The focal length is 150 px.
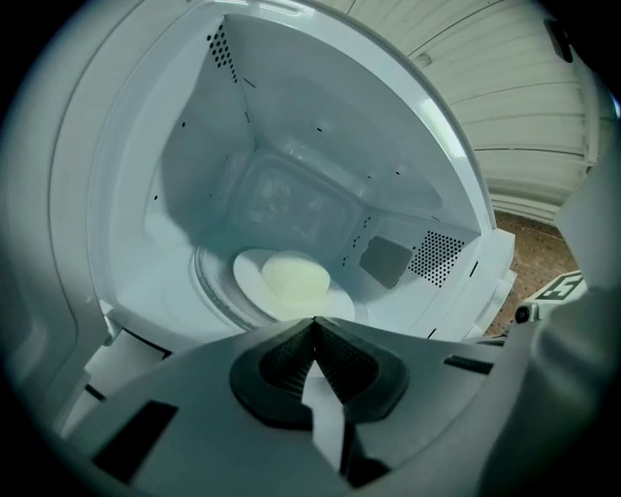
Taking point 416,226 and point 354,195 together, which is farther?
point 354,195

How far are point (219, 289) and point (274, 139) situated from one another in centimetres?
22.8

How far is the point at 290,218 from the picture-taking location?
0.321m

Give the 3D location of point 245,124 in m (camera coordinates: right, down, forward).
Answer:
(-0.085, -0.154, 0.145)

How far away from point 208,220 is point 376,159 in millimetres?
254

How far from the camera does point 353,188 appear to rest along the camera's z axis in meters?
0.283

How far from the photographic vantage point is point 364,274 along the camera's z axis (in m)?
0.271

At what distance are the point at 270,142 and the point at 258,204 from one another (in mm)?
124

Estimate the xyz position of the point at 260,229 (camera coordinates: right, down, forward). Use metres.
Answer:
(-0.110, -0.035, 0.304)

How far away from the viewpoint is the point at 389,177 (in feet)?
0.531

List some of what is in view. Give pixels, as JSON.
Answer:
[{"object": "ribbed glass turntable", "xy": [209, 287]}]

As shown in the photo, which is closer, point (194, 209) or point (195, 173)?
point (195, 173)

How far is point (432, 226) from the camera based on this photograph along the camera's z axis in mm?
175

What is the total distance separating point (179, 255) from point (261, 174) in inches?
8.69

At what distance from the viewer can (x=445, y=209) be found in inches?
5.11

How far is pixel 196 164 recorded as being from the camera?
0.387 ft

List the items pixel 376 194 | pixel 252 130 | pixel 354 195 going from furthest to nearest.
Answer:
pixel 354 195
pixel 376 194
pixel 252 130

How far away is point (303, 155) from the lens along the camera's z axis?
0.235 m
